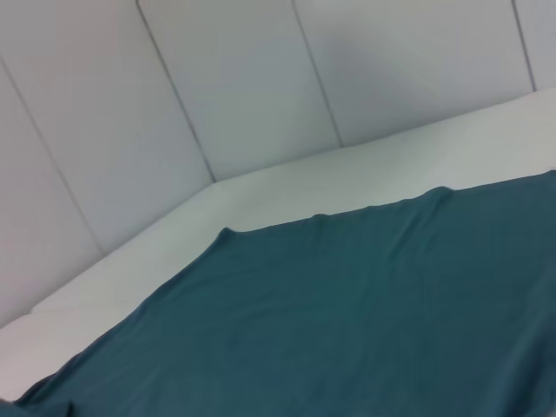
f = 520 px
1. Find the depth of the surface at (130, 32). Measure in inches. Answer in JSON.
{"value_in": 48.6}
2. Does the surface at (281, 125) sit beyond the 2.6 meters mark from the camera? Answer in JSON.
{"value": false}
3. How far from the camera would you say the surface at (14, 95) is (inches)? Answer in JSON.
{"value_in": 39.7}
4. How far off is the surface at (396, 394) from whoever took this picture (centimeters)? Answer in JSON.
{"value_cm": 34.9}
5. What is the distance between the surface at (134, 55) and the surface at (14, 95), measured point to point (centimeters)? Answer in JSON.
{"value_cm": 31.6}
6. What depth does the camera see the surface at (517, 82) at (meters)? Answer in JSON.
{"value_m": 0.945}
